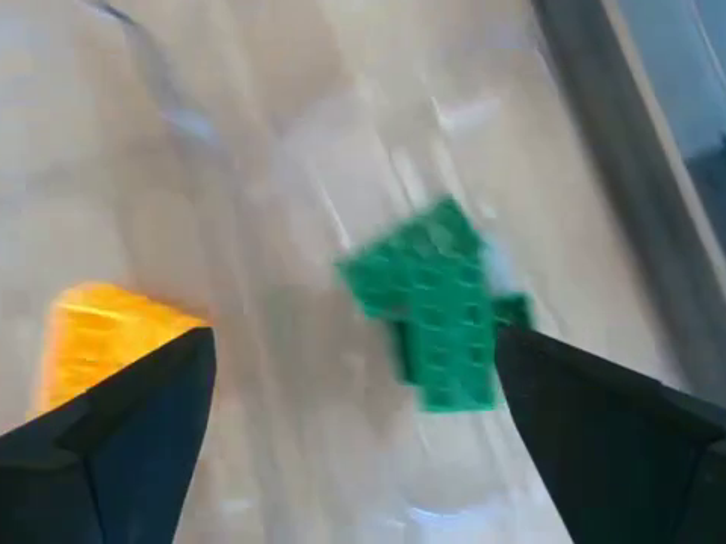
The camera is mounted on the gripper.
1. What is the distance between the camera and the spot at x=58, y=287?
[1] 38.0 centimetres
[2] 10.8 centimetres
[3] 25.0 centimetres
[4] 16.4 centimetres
3
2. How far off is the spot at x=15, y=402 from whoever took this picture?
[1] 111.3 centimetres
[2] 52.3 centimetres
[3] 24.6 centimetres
3
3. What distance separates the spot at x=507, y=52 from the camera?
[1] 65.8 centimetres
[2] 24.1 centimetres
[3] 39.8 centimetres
2
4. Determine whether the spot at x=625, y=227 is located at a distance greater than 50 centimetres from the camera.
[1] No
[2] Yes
1
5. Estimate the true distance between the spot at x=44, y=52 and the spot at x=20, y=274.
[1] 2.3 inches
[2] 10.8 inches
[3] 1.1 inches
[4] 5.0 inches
4
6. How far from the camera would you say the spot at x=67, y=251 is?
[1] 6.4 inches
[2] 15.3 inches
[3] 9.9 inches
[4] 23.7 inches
3
